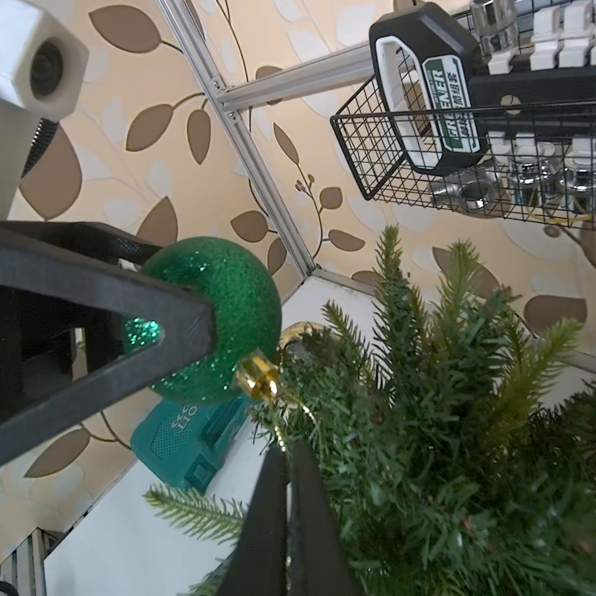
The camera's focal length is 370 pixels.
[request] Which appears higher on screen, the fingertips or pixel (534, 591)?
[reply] the fingertips
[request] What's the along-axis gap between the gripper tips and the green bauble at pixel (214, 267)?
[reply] 50mm
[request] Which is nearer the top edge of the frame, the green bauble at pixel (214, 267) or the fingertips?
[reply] the green bauble at pixel (214, 267)
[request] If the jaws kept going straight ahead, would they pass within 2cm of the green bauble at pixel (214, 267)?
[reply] no
